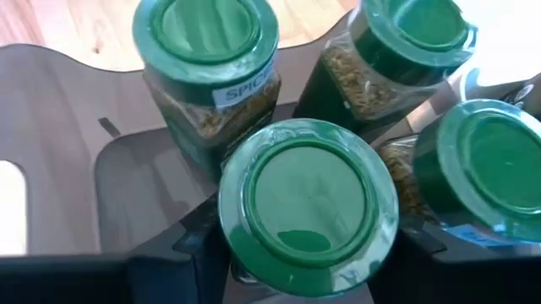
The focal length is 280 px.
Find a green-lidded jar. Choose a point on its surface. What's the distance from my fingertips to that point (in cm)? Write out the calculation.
Where the fingertips would meet: pixel (296, 199), depth ≈ 10.9 cm
Green-lidded jar: pixel (308, 203), depth ≈ 6.9 cm
Forward = object depth - fingertip depth = 6.9 - 10.9 = -4.0 cm
Right of the fingertips ≈ -0.1 cm
Down from the fingertips ≈ -0.6 cm
Distance = √(forward² + right² + down²) = √((-4.0)² + (-0.1)² + (-0.6)²) = 4.0 cm
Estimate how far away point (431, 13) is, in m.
0.101
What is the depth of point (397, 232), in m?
0.074
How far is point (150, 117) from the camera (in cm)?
19.1
